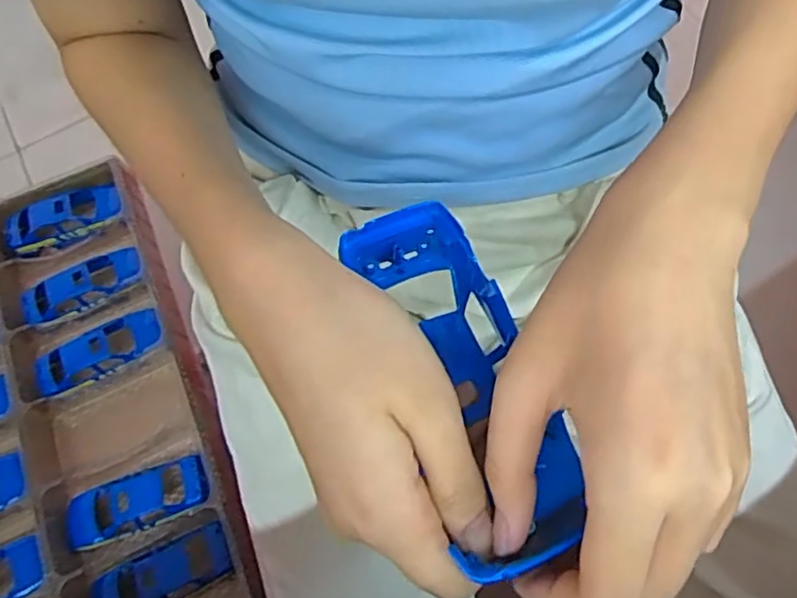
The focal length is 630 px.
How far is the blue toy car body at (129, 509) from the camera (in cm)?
58.1
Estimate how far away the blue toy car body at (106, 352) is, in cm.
64.2
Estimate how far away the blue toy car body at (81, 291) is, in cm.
67.2
